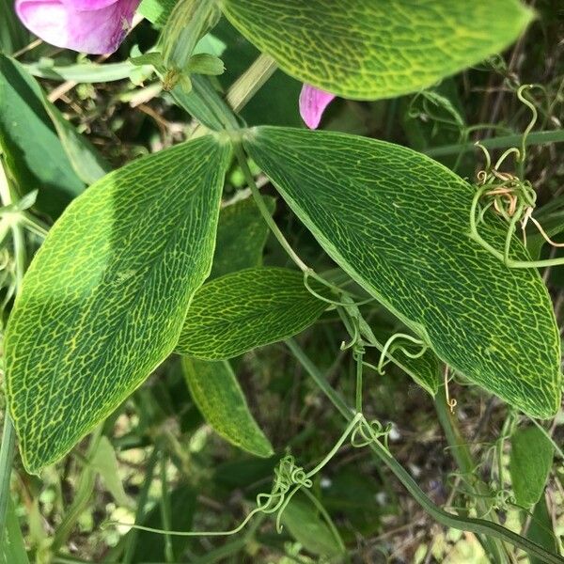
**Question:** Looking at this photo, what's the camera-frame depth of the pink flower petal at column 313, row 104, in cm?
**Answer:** Looks like 24.4 cm.

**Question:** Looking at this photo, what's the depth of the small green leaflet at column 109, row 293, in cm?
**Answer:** Looks like 23.5 cm.

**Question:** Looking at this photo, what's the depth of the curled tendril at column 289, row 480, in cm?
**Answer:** Looks like 26.0 cm.

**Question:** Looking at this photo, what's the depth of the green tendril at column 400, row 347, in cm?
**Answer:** Looks like 24.8 cm.

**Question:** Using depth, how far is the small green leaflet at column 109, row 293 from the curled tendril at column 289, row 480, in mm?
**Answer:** It comes to 63 mm.

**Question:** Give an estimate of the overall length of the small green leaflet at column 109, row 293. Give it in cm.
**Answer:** It's 7.7 cm long.

